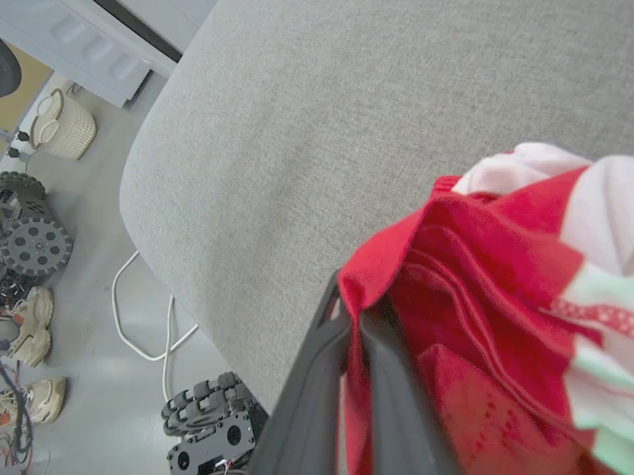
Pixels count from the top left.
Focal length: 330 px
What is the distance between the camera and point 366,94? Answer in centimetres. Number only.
19.6
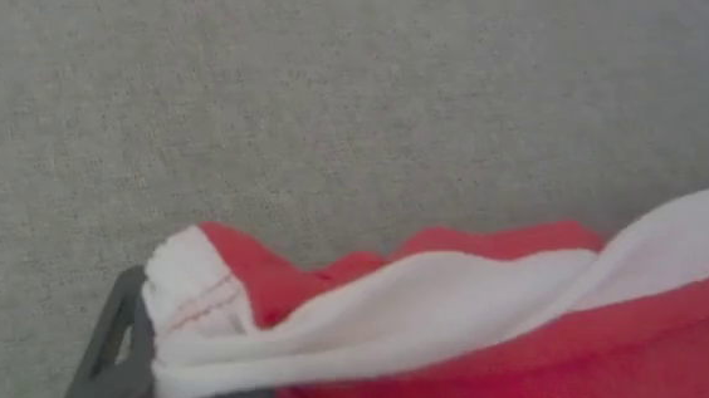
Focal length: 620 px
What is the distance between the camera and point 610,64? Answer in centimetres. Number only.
28.1
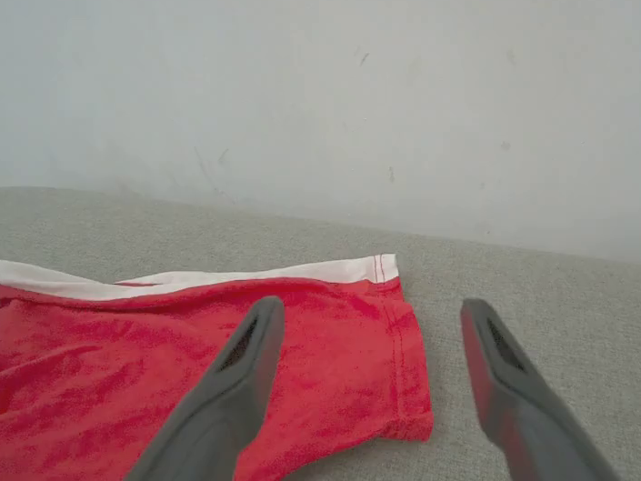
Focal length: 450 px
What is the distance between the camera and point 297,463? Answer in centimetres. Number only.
20.9
